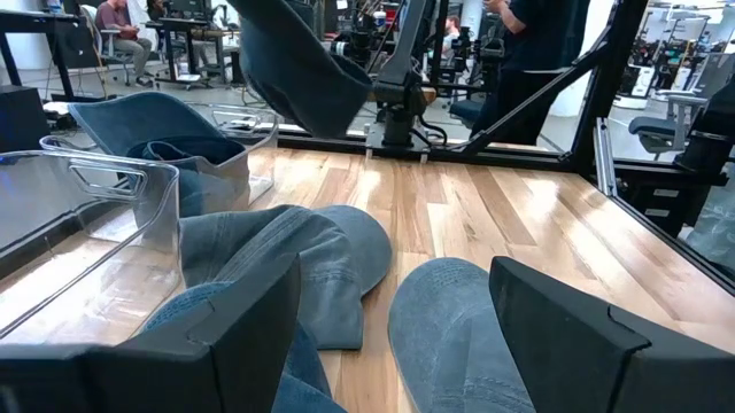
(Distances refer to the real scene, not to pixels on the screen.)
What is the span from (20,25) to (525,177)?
14.551 ft

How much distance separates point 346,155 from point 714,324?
606 millimetres

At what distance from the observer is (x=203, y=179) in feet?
1.344

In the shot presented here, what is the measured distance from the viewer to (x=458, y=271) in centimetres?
34.1

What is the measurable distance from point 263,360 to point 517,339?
60 millimetres

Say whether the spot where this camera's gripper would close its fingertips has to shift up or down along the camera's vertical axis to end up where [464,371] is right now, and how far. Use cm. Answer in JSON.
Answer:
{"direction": "down", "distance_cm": 7.2}

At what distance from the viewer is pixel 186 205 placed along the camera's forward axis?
412mm

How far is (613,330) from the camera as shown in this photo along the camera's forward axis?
6.4cm

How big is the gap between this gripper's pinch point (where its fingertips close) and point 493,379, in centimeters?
12.5

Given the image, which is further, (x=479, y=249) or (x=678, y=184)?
(x=678, y=184)

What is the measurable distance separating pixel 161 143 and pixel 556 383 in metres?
0.484

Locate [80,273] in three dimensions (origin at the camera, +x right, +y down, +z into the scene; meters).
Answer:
(-0.287, 0.063, 0.364)

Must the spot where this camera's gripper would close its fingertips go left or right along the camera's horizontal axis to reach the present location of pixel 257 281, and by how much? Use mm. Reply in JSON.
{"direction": "left", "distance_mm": 35}

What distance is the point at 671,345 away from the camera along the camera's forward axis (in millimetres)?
59

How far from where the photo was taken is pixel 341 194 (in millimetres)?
588

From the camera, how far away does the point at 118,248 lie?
0.392m

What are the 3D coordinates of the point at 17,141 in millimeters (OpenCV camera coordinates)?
(-2729, -527, 2848)

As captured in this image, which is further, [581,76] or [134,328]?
[581,76]

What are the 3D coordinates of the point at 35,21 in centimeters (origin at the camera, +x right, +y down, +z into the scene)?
(-296.4, -166.7, 326.0)

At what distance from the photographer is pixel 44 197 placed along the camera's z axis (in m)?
0.416

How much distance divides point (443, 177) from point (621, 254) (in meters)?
0.310

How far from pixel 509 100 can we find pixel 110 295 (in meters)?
2.415

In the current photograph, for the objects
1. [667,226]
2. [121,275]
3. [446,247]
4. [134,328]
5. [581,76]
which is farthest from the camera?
[667,226]

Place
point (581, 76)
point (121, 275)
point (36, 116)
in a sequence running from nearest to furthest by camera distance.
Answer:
point (121, 275)
point (581, 76)
point (36, 116)

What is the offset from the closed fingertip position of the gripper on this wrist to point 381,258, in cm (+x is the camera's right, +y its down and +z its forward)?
(0.3, 3.5, 30.3)

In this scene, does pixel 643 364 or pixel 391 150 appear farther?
pixel 391 150

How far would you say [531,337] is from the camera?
8.5 cm
